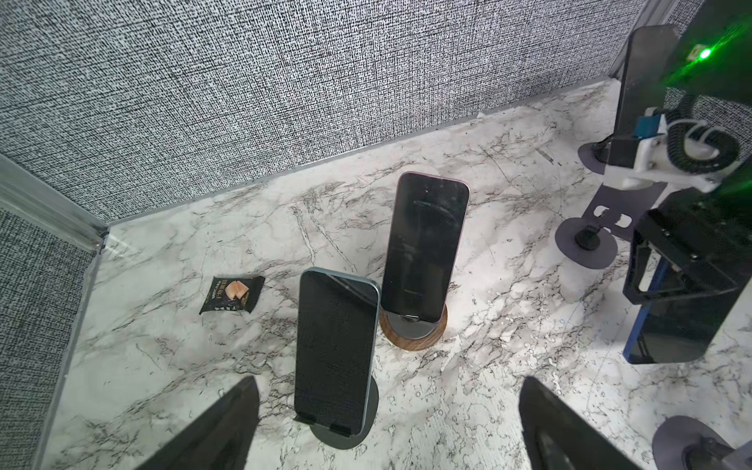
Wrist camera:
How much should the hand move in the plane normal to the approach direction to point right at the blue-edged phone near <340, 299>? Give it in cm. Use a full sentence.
The in-plane displacement from the gripper axis to the blue-edged phone near <340, 299> amounts to 3.6 cm left and 5.3 cm down.
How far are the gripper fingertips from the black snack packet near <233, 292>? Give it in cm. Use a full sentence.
The black snack packet near <233, 292> sits 34.7 cm from the gripper's fingertips.
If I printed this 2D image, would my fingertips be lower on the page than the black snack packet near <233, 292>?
Yes.
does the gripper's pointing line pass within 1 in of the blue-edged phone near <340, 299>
No
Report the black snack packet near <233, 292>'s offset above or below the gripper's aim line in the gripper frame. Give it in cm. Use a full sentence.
The up/down move of the end effector in its own frame that lines it up with the black snack packet near <233, 292> is 14.2 cm down.
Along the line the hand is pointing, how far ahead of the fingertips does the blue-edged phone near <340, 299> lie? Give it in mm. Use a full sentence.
Projected onto the approach axis, the distance from the fingertips to the blue-edged phone near <340, 299> comes to 111 mm.
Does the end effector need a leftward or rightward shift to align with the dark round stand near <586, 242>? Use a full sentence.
The lateral correction needed for the dark round stand near <586, 242> is to the right.
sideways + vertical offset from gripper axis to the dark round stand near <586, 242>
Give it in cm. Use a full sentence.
To center the dark round stand near <586, 242> on the tool axis, the gripper moves 29.9 cm right and 9.2 cm down.
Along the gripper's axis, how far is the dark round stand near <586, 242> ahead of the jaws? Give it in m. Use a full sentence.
To be level with the dark round stand near <586, 242>, the gripper must still advance 0.283 m.
